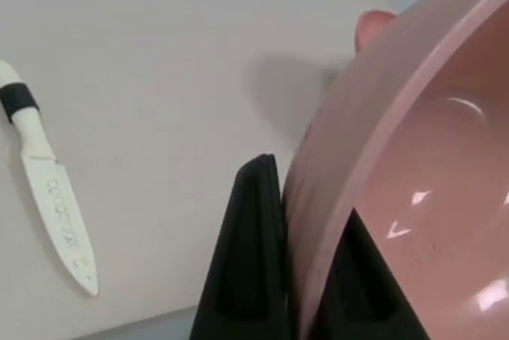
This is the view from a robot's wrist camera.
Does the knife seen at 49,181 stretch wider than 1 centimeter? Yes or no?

yes

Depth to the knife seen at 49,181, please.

34.7 centimeters

